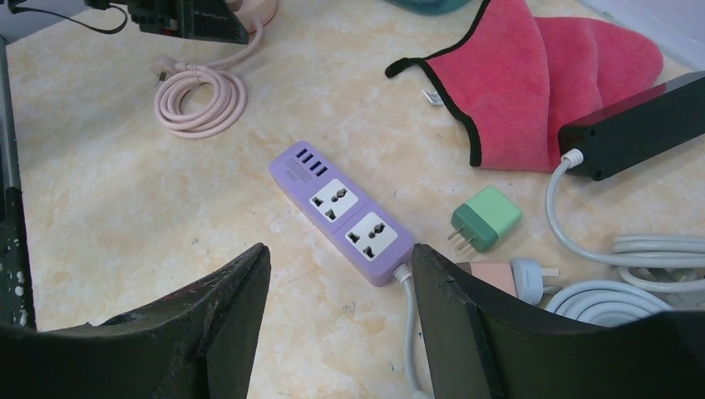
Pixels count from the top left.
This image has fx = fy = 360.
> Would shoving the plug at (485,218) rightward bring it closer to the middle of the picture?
no
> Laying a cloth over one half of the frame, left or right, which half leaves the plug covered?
right
